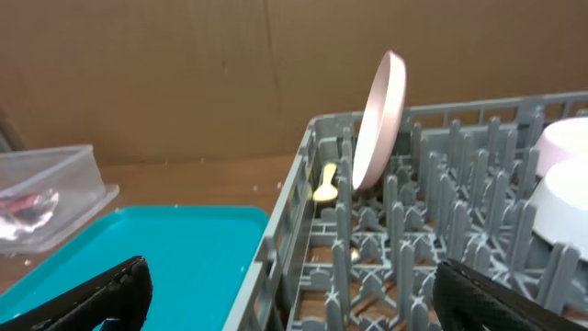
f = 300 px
Input: Compute the lateral displacement of the pale yellow spoon from the center of the fingertips.
(1) 4.4 centimetres right (2) 4.4 centimetres left
Output: (1)
Input: Is the grey dish rack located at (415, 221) beyond where the jaws end up after a 10 centimetres advance along their pointing direction?
(1) No (2) Yes
Output: (2)
Input: How far ahead of your fingertips is the pale yellow spoon, counting only the way the gripper faces?
(1) 27.5 centimetres (2) 14.4 centimetres
Output: (1)
Input: left or right to line up w/ the grey dish rack?
(1) left (2) right
Output: (2)
